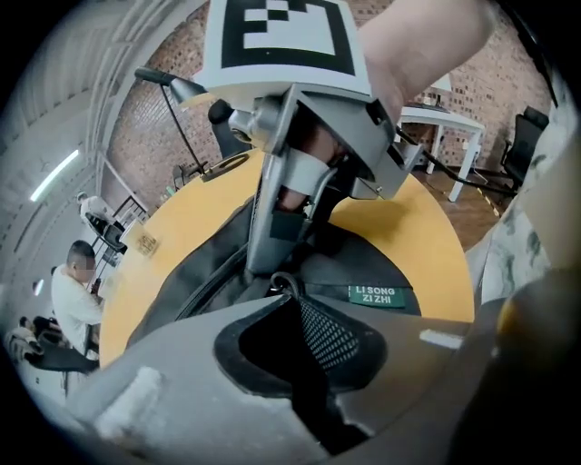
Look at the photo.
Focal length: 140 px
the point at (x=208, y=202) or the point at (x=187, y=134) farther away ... The point at (x=187, y=134).
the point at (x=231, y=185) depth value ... 35 cm.
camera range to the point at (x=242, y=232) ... 14 cm.
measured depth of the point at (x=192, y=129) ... 135 cm.
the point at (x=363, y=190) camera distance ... 10 cm.
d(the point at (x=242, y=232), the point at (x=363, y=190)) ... 12 cm.
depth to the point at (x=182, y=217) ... 33 cm.
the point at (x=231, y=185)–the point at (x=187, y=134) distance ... 209 cm.
